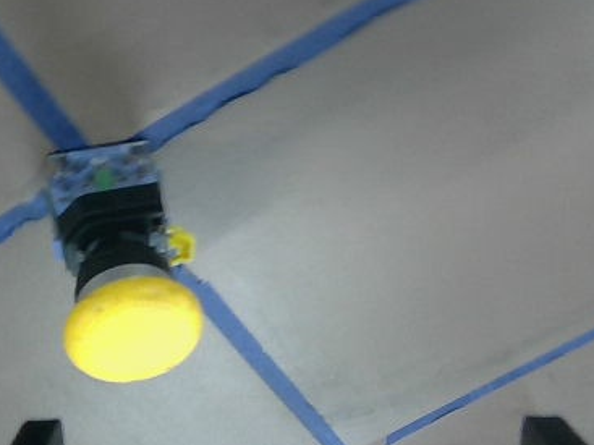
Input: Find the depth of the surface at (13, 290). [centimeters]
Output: 27cm
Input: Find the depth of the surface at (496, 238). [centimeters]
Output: 33cm
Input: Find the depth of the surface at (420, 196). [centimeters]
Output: 30cm
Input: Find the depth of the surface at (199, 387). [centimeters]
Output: 34cm
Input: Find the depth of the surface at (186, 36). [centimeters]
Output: 23cm
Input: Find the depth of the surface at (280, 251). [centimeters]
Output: 30cm
